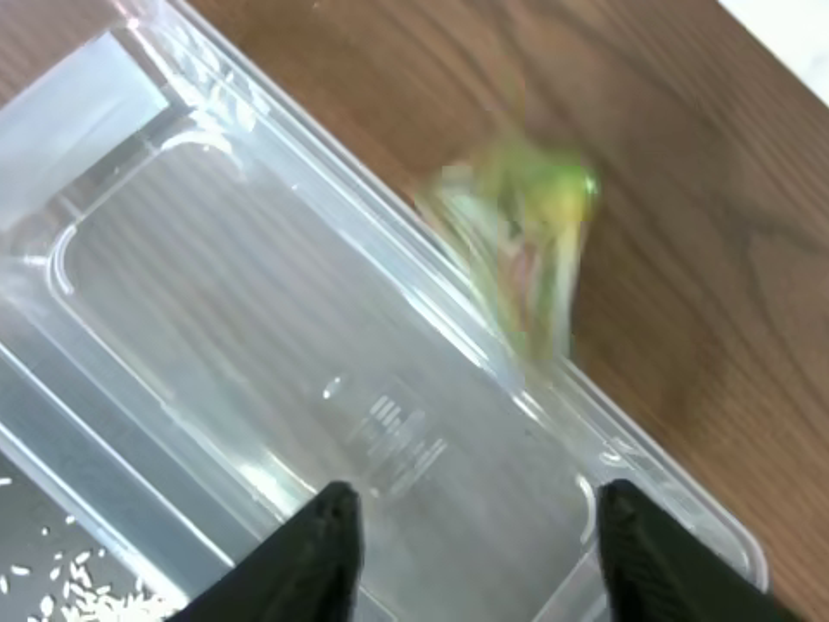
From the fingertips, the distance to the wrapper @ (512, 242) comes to 0.212 metres.
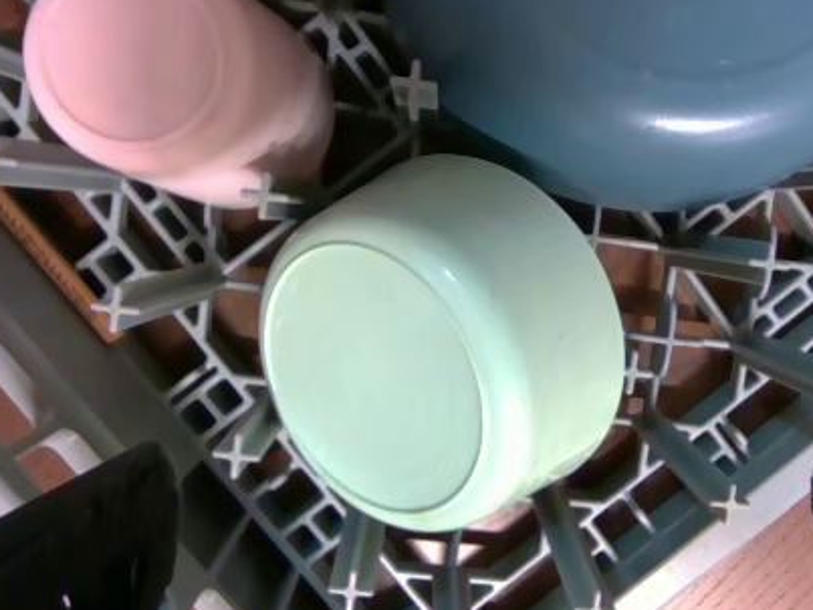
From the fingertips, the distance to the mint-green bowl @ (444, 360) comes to 0.077 metres.
